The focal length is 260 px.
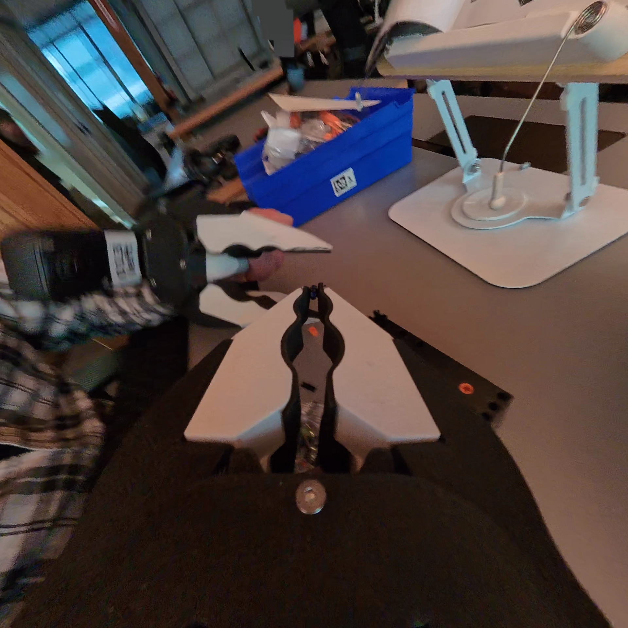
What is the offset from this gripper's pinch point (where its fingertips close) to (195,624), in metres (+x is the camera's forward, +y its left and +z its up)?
(-0.116, 0.017, -0.058)

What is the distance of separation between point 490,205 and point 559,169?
0.106 m

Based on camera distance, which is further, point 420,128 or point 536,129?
point 420,128

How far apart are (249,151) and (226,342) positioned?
57.2 centimetres

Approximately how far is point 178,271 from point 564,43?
27.1 centimetres

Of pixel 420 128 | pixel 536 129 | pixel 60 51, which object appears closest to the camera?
pixel 536 129

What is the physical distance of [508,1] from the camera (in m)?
0.171

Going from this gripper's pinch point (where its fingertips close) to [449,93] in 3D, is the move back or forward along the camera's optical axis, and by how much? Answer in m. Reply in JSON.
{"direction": "forward", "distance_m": 0.133}

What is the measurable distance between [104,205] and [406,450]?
4983 mm

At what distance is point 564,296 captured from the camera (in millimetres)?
227

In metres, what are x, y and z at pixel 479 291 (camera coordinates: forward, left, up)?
(0.260, -0.164, 0.022)

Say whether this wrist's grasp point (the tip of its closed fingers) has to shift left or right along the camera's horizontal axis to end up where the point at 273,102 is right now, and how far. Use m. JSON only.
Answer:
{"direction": "left", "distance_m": 0.192}

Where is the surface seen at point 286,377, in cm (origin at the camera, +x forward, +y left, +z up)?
(7.9, 0.8, -1.9)

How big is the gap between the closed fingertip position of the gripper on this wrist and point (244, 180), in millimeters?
518

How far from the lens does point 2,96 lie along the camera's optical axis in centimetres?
278.3

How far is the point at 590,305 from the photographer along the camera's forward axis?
0.216 m

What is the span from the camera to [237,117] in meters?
1.387

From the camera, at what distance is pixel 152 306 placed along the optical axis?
36.6cm

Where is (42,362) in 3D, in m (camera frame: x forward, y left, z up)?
(0.318, 0.328, -0.059)

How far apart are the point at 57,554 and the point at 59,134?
511.4 centimetres

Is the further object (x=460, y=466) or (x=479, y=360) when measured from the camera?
(x=479, y=360)

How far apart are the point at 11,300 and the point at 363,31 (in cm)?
270.0

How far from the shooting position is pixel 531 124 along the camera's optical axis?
1.314ft

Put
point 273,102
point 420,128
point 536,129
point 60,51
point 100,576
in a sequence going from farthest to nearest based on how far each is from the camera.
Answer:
point 60,51
point 273,102
point 420,128
point 536,129
point 100,576

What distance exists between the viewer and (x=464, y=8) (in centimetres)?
19.9

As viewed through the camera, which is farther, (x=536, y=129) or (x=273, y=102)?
(x=273, y=102)

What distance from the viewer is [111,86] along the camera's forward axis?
4469 mm
